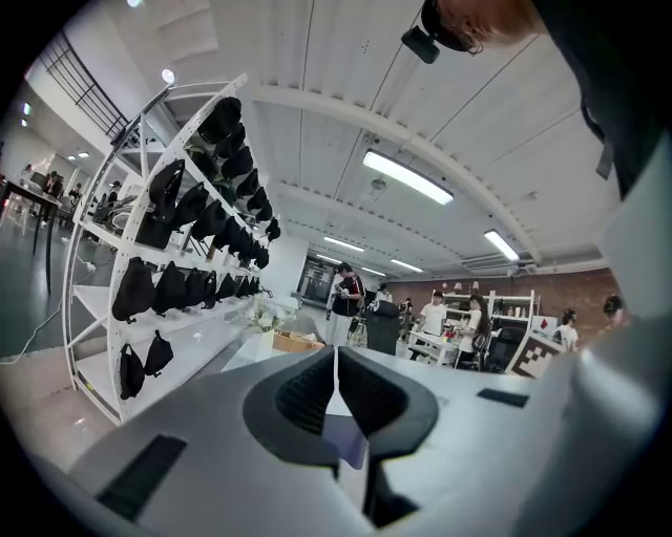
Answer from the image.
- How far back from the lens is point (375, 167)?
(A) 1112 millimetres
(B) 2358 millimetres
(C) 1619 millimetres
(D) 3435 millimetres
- C
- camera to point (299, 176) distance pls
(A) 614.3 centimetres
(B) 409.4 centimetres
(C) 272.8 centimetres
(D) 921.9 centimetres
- C
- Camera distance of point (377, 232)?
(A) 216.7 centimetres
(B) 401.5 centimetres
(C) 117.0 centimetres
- B
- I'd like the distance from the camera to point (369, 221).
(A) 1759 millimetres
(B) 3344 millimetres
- B
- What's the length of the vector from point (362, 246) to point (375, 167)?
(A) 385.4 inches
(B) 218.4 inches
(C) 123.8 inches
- C
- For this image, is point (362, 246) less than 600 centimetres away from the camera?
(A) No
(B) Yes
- B
